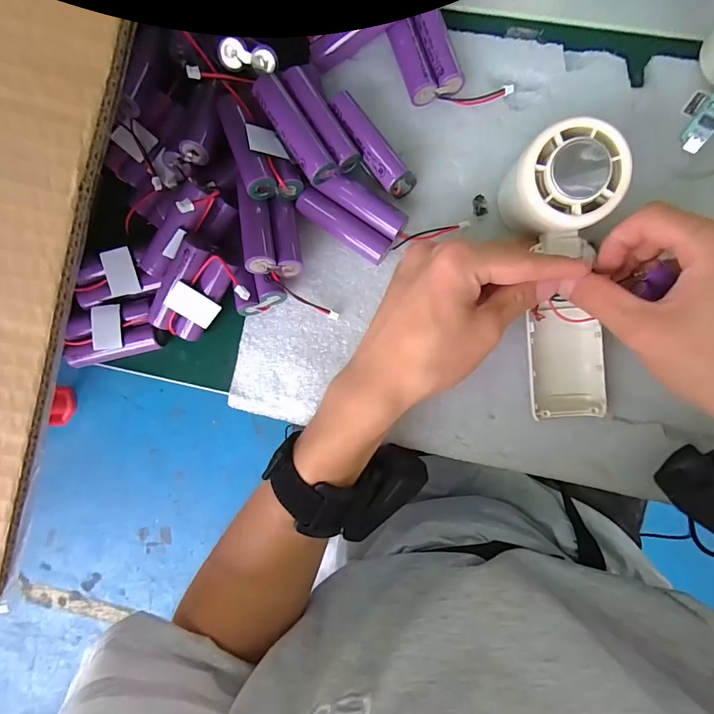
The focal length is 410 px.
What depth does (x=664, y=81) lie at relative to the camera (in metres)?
0.267

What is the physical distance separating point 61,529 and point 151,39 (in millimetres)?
1184

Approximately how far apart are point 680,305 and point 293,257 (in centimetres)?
20.3

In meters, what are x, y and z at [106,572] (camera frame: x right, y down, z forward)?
(-0.635, 0.546, 1.042)

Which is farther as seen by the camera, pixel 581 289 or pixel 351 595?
pixel 351 595

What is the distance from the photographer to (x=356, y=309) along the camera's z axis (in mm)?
276

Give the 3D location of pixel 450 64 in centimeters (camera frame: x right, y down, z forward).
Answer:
(5.8, -18.3, 25.7)

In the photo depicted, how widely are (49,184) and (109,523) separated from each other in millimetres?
1164

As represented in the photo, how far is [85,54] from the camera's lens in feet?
0.469

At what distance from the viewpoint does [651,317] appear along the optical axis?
0.663 feet

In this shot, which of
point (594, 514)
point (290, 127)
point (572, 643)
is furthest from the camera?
point (594, 514)

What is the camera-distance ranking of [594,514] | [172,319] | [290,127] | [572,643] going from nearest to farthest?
[572,643] < [290,127] < [172,319] < [594,514]

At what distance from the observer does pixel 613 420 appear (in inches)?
10.15

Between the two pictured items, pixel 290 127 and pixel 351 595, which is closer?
pixel 290 127

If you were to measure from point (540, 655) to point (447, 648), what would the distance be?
0.045 metres

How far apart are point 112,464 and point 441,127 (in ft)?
3.696

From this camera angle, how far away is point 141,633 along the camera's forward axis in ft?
0.732

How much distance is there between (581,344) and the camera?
25.4 cm

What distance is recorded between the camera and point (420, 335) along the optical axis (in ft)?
0.676

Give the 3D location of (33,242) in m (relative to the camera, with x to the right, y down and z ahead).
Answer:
(-0.112, -0.040, 0.143)

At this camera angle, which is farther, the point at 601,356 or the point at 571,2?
the point at 571,2

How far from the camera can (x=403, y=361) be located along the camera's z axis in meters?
0.207

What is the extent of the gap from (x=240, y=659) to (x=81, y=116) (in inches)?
10.76
